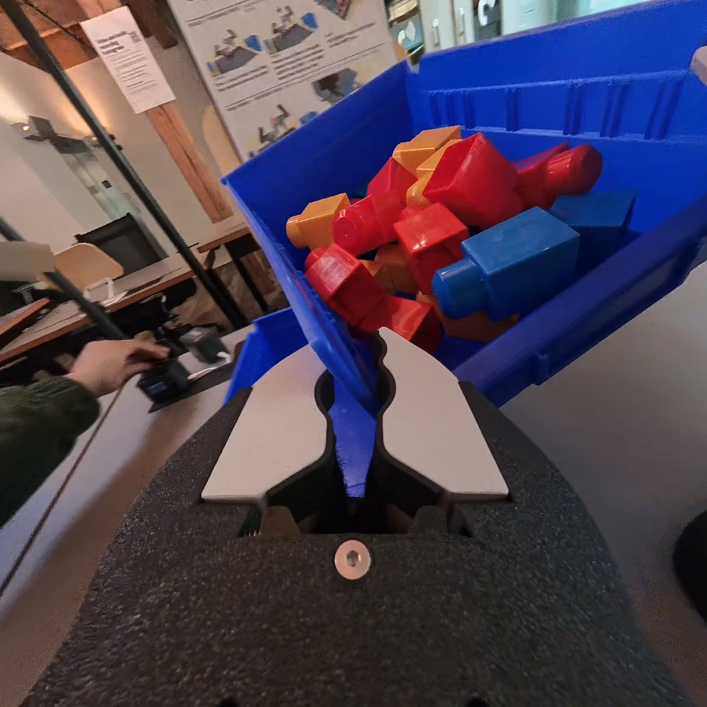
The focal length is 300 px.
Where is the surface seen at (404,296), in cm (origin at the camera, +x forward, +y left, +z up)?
(21.6, -3.7, 4.2)

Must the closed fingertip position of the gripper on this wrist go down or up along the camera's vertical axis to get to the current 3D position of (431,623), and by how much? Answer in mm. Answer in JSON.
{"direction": "down", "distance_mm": 48}

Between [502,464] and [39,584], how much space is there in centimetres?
53.3

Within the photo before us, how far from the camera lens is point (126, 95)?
1.919 m

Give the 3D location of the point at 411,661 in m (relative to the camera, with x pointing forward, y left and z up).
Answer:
(0.040, -0.008, -0.041)

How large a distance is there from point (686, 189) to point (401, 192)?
0.507 ft

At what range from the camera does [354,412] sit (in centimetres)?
36.7

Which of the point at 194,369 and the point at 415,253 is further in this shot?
the point at 194,369

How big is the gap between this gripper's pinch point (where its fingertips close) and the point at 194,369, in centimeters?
58.6

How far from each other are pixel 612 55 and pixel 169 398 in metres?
0.672

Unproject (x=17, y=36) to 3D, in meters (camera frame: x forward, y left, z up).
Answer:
(3.941, 4.464, 4.210)

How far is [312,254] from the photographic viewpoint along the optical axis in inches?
8.35

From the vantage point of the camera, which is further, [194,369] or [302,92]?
[194,369]

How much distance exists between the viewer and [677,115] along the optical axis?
139 mm

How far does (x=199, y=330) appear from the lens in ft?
2.007

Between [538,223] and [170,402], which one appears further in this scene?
[170,402]

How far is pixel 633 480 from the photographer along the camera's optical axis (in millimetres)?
235

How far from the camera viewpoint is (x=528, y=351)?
112mm

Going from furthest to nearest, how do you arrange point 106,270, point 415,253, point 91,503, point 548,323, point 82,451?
1. point 106,270
2. point 82,451
3. point 91,503
4. point 415,253
5. point 548,323

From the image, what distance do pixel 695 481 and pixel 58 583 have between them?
2.024ft

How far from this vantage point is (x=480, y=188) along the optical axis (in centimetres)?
16.9

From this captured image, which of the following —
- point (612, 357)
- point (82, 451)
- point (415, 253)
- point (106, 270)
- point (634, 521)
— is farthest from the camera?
point (106, 270)

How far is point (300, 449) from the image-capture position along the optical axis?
0.242 feet

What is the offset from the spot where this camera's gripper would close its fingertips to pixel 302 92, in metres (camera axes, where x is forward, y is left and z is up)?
(0.304, 0.077, 0.385)

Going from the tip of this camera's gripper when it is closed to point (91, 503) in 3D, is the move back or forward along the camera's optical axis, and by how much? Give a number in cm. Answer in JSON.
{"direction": "forward", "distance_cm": 26.7}

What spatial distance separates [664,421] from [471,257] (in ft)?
0.886

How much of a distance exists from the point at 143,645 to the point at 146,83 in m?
2.887
